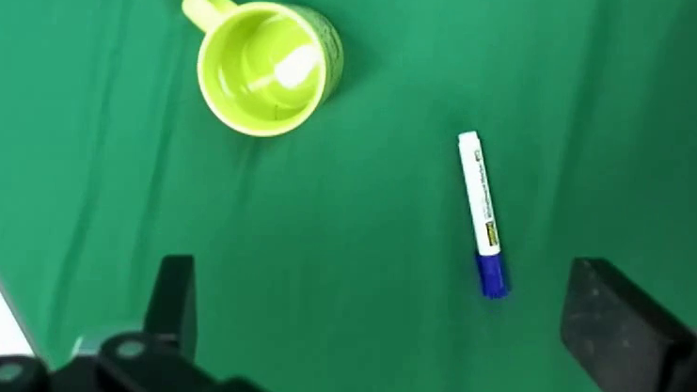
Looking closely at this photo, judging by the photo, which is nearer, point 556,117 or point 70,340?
point 556,117

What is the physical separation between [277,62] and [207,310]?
9.02 inches

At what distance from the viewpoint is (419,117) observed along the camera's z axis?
0.533 metres

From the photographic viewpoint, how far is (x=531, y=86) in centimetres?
51.6

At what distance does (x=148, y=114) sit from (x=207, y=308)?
17.9 cm

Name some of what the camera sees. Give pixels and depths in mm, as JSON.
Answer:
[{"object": "marker", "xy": [483, 212], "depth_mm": 532}, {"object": "mug", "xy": [265, 68], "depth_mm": 532}]

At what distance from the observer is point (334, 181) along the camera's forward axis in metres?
0.556

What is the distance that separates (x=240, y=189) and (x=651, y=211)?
307 mm

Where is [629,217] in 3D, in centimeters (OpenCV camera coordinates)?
(20.0, 1.6, 53.1)

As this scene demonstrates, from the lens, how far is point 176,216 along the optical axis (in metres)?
0.584

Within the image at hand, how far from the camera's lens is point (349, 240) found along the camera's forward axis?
56.7 cm

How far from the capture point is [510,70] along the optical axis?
1.693ft

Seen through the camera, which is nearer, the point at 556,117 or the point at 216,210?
the point at 556,117

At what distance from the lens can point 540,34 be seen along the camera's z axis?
0.508 metres

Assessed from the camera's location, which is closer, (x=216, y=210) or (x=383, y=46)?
(x=383, y=46)

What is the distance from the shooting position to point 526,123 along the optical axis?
524 mm

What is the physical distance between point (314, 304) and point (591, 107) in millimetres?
261

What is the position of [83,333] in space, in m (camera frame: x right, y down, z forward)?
(-0.252, 0.131, 0.628)
